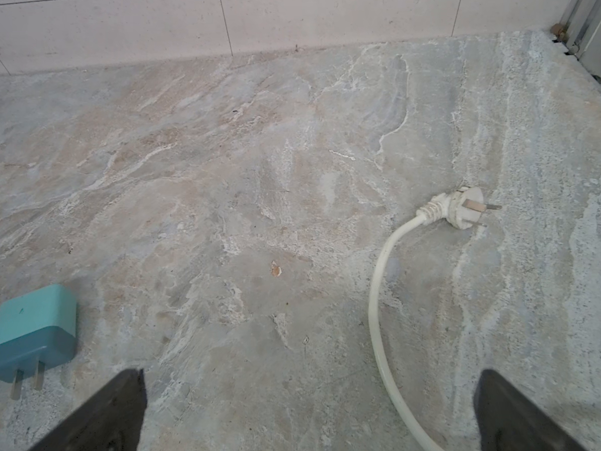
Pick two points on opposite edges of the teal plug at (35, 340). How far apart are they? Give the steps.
Real span ~ 5.7 cm
Opposite edges: (1, 304), (59, 365)
Span in the image = sqrt((59 - 1)**2 + (365 - 304)**2) = 84 px
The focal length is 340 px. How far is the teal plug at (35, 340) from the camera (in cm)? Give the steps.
Distance = focal length * real span / span in the image = 340 * 5.7 / 84 = 23.1 cm
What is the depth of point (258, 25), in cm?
46.2
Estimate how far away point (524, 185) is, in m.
0.289
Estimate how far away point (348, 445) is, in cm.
19.0
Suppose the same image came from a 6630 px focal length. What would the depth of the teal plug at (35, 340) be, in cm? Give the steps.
Distance = focal length * real span / span in the image = 6630 * 5.7 / 84 = 449.9 cm
